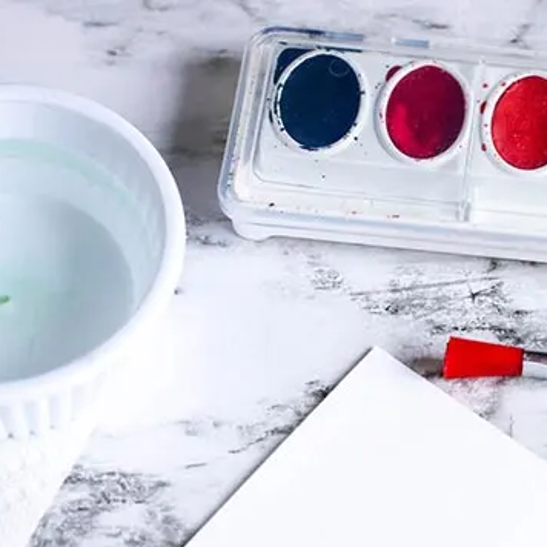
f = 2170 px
> Jaw opening for the dark blue paint pan at x=318, y=100 (cm)? No need to be exact. Digits only.
2
> Looking at the crimson paint pan at x=423, y=112, how wide is it (cm)? No need to be exact. Digits only.
2
> what is distance of the dark blue paint pan at x=318, y=100 to the camera
I need it in cm. No need to be exact. Digits only.
53
